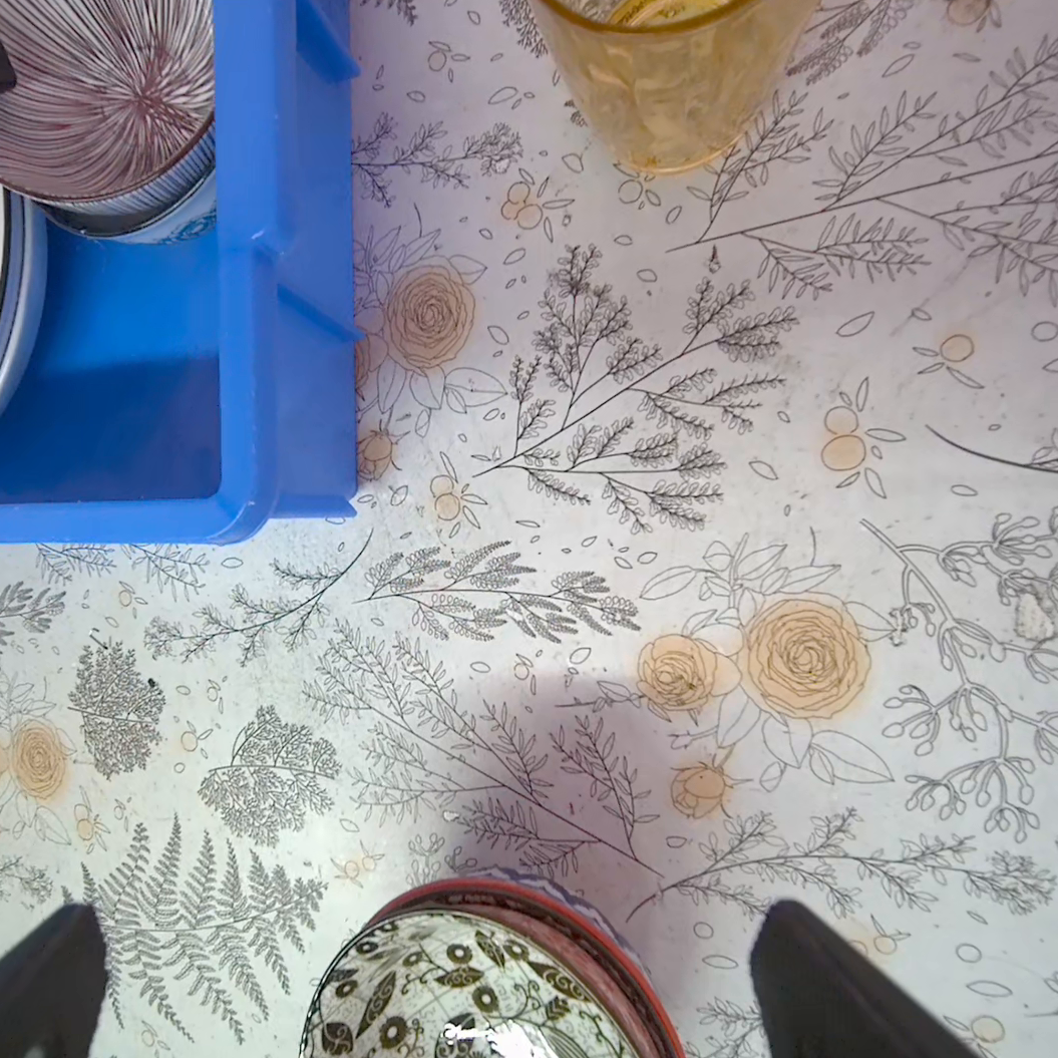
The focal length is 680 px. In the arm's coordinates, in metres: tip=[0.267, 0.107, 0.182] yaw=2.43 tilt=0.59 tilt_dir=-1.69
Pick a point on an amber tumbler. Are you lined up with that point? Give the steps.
Amber tumbler: at (671, 47)
Spot straight below the gripper: (581, 708)
Gap right in the picture ≈ 0.033 m
Gap up in the picture ≈ 0.166 m
Picture right, in the arm's axes = (cos(yaw), sin(yaw)) = (cos(2.43), sin(2.43)) = (-0.757, 0.653)
Picture up, in the arm's axes = (-sin(yaw), cos(yaw)) = (-0.653, -0.757)
Move = gap right × picture right + gap up × picture up = 0.033 × (-0.757, 0.653) + 0.166 × (-0.653, -0.757) = (-0.133, -0.104) m
Goal = tip + move = (0.267, 0.107) + (-0.133, -0.104) = (0.134, 0.003) m
Distance to move = √((-0.133)² + (-0.104)²) = 0.169 m
Lined up (within 0.02 m)? 0.169 ≥ 0.02, so no
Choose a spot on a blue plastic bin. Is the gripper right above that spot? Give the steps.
Blue plastic bin: at (175, 428)
Spot straight below the gripper: (581, 708)
Gap right in the picture ≈ -0.180 m
Gap up in the picture ≈ 0.110 m
Picture right, in the arm's axes = (cos(yaw), sin(yaw)) = (cos(2.43), sin(2.43)) = (-0.757, 0.653)
Picture up, in the arm's axes = (-sin(yaw), cos(yaw)) = (-0.653, -0.757)
Move = gap right × picture right + gap up × picture up = -0.180 × (-0.757, 0.653) + 0.110 × (-0.653, -0.757) = (0.064, -0.201) m
Goal = tip + move = (0.267, 0.107) + (0.064, -0.201) = (0.331, -0.094) m
Distance to move = √(0.064² + (-0.201)²) = 0.211 m
Lined up (within 0.02 m)? 0.211 ≥ 0.02, so no
